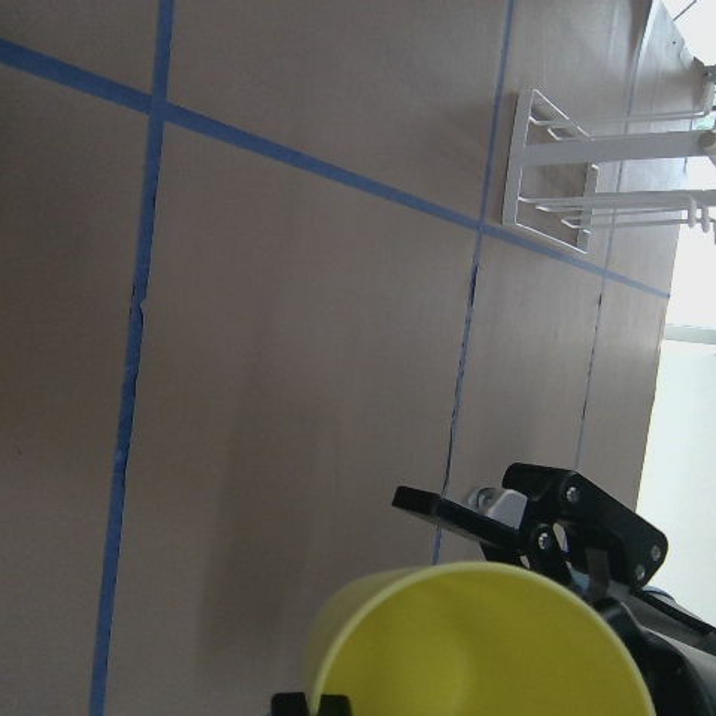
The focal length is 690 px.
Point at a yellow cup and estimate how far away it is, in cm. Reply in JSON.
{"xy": [464, 637], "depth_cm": 24.7}
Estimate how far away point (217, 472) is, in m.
0.429
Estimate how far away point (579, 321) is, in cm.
90.0
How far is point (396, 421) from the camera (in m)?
0.584
